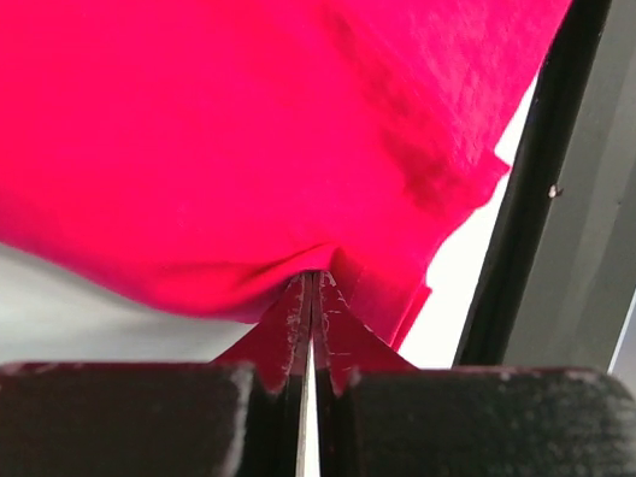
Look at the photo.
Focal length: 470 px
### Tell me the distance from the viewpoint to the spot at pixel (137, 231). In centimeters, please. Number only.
12.2

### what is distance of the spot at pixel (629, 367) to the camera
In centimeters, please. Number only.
32.6

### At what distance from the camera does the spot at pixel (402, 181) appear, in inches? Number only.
6.4

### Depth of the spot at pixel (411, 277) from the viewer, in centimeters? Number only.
16.3

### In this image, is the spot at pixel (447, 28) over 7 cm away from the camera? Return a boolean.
True

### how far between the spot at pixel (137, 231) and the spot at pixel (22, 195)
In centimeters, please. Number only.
2.7

